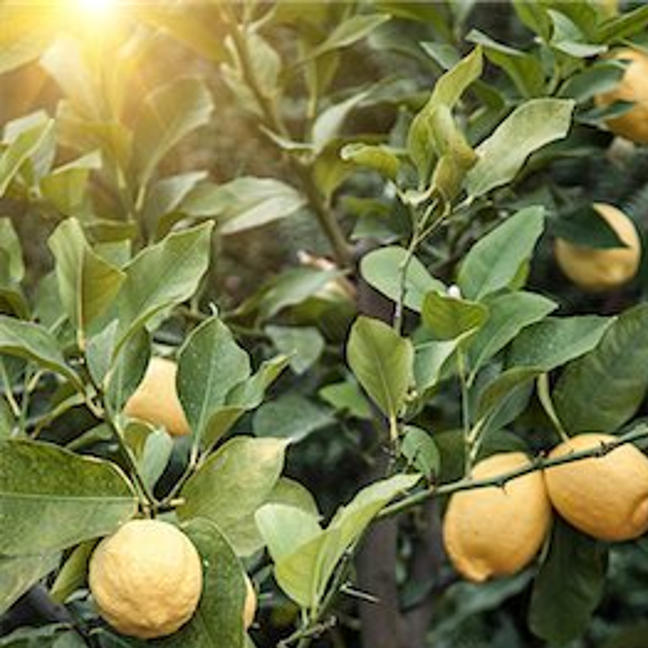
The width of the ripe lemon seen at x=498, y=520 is 0.06 m.
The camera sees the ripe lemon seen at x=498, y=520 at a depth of 1.61 m.
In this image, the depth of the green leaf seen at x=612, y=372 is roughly 1.64 m.
